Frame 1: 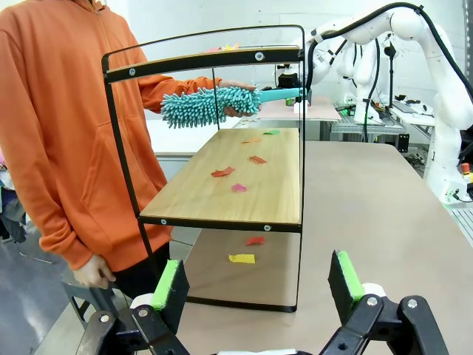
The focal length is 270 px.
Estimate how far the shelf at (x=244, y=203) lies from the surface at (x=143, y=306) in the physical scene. 24.1 cm.
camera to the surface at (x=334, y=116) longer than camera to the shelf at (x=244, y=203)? Yes.
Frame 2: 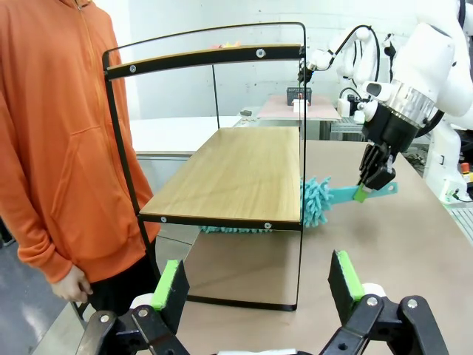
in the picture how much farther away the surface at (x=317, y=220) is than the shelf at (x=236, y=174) 10.0 cm.
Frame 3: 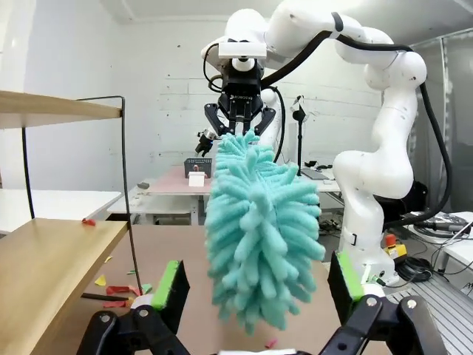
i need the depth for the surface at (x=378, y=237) 65.7 cm.
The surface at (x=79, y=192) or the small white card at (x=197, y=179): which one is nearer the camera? The surface at (x=79, y=192).
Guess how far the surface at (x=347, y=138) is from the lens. 346.6 cm.
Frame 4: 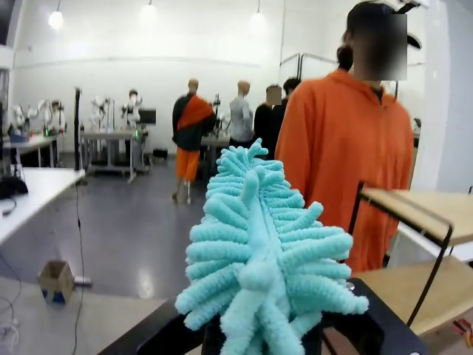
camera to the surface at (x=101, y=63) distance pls 515.8 cm.
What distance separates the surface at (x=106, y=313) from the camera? 154.3 cm.
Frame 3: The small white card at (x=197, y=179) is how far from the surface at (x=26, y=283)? 166.9 cm.
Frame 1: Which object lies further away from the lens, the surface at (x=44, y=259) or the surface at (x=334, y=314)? The surface at (x=44, y=259).
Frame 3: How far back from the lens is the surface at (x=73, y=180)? 210.1 cm.
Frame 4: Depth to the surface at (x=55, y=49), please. 478.6 cm.
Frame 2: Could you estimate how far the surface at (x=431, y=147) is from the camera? 81.5 cm.
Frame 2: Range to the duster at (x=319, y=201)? 47.8 cm.
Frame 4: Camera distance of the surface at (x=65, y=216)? 283.8 cm.
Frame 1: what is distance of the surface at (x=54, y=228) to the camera 38.6 cm.
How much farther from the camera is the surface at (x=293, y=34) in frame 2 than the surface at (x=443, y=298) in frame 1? 270.2 cm.
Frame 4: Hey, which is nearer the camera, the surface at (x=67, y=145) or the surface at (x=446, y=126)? The surface at (x=446, y=126).
